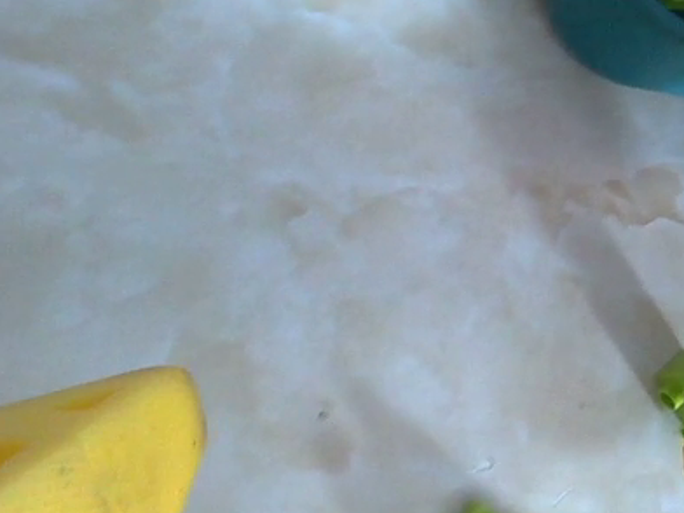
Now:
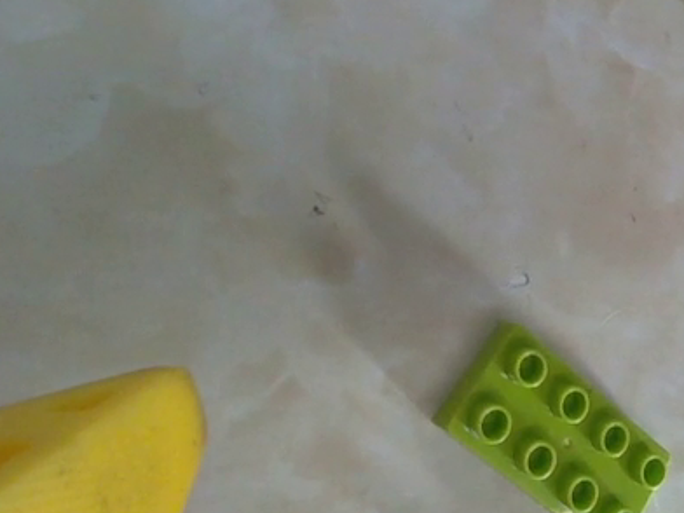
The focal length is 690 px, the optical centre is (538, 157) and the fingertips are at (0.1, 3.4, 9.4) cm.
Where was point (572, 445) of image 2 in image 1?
out of view
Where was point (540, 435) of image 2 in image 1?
out of view
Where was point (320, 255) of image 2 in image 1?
[324, 451]
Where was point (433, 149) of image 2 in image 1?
[415, 359]
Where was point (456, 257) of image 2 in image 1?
[432, 447]
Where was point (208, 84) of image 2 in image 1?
[246, 321]
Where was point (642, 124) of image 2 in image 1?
[588, 325]
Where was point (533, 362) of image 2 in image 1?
out of view
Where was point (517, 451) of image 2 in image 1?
out of view
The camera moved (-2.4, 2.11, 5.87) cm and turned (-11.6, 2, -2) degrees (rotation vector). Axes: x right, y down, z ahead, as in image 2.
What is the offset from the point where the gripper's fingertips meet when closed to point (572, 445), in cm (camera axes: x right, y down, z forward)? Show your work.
In image 1: out of view, so can't triangulate
Estimated depth ≈ 17.8 cm
Right of the camera = (x − centre x) × depth ÷ focal length = (572 − 538) × 17.8 ÷ 690 = 0.9 cm
Down from the camera = (y − centre y) × depth ÷ focal length = (445 − 157) × 17.8 ÷ 690 = 7.4 cm
From the fingertips = (right, down, depth) − fingertips = (0.9, 7.4, 17.8) − (0.1, 3.4, 9.4) = (0.8, 4.0, 8.4) cm
Would the fingertips close on that exact spot? no
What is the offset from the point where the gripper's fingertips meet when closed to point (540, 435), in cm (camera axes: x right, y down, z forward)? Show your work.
In image 1: out of view, so can't triangulate
Estimated depth ≈ 17.4 cm
Right of the camera = (x − centre x) × depth ÷ focal length = (540 − 538) × 17.4 ÷ 690 = 0.1 cm
Down from the camera = (y − centre y) × depth ÷ focal length = (435 − 157) × 17.4 ÷ 690 = 7.0 cm
From the fingertips = (right, down, depth) − fingertips = (0.1, 7.0, 17.4) − (0.1, 3.4, 9.4) = (0.0, 3.6, 8.0) cm
Would the fingertips close on that exact spot? no
